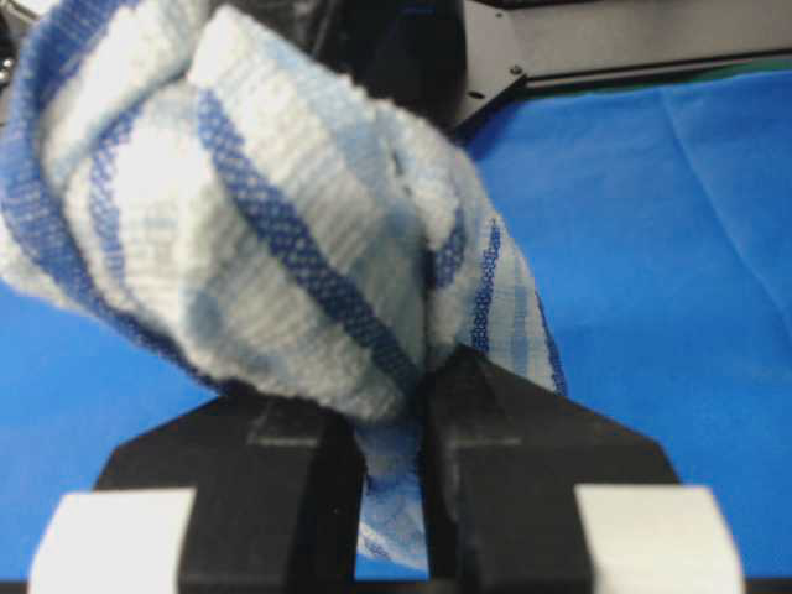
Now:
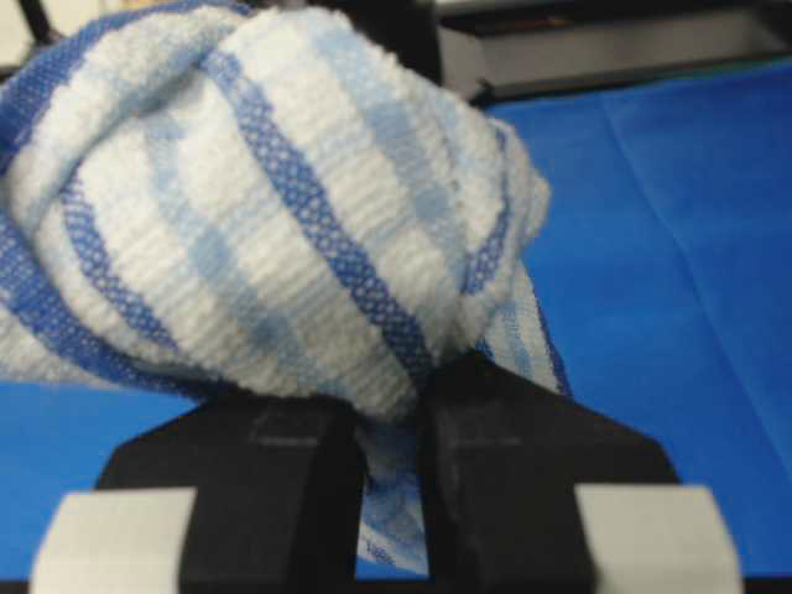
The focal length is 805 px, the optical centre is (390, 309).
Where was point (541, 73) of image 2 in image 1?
[584, 59]
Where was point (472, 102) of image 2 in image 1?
[504, 95]
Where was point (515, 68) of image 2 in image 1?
[552, 53]
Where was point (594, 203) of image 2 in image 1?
[659, 230]
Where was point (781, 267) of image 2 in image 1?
out of view
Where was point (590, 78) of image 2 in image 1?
[645, 67]
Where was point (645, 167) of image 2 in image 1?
[718, 184]
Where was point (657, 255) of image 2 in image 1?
[742, 303]
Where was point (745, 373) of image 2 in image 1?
out of view
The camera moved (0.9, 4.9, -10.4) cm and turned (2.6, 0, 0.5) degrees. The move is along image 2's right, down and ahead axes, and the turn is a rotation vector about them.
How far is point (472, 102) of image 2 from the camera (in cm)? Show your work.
Same point in image 1: (504, 95)
Lens distortion: small
Without the rotation = (504, 95) rotated by (-2.6, 0, -0.5) degrees = (501, 133)
Parallax in y = 133 - 102 = 31 px
Pixels from centre = 133 - 309 = -176 px
Depth = (focal length * move down - pixels from centre * move ahead) / parallax = (805 * 4.9 - (-176) * (-10.4)) / 31 = (3944.5 - 1830.4) / 31 = 2114.1 / 31 = 68.2 cm
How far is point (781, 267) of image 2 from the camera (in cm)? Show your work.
Same point in image 1: out of view, so can't triangulate
Depth by eye: about 50.1 cm
